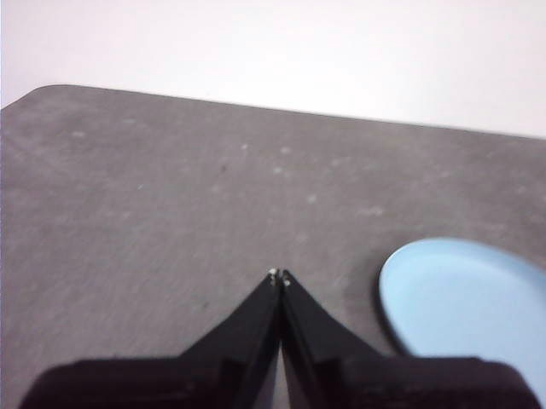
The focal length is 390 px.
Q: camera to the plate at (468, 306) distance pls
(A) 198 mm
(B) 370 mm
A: (B)
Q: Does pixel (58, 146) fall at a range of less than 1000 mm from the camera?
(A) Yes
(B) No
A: (A)
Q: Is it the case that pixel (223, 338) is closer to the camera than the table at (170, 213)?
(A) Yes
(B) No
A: (A)
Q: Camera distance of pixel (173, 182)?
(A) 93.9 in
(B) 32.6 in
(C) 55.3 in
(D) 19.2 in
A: (D)
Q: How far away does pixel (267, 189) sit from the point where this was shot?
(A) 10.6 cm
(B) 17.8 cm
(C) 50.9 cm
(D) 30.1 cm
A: (C)
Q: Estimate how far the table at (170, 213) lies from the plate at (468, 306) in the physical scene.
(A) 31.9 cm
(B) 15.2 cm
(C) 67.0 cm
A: (A)
